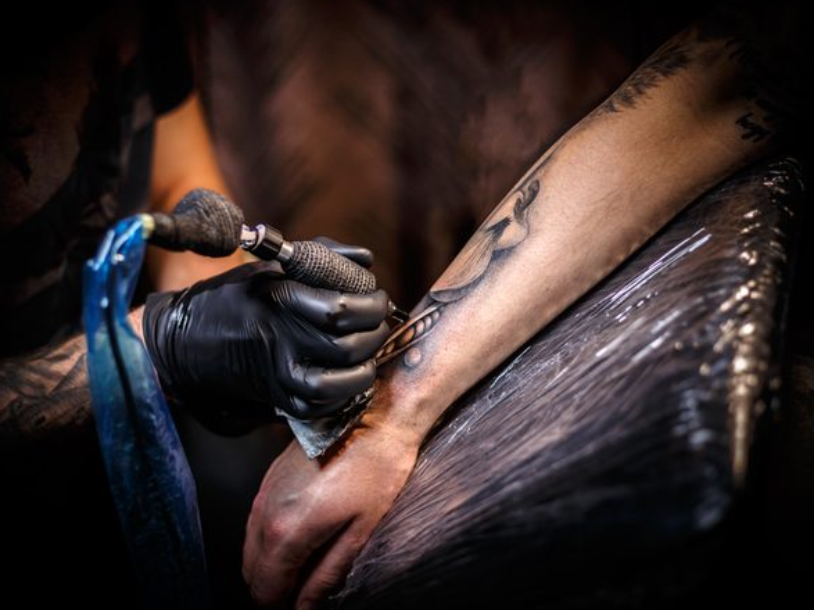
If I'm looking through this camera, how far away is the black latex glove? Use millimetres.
326 millimetres
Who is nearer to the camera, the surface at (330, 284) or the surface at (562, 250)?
the surface at (330, 284)
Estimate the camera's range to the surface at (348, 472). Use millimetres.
326 millimetres
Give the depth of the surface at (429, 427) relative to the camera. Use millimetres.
352 millimetres
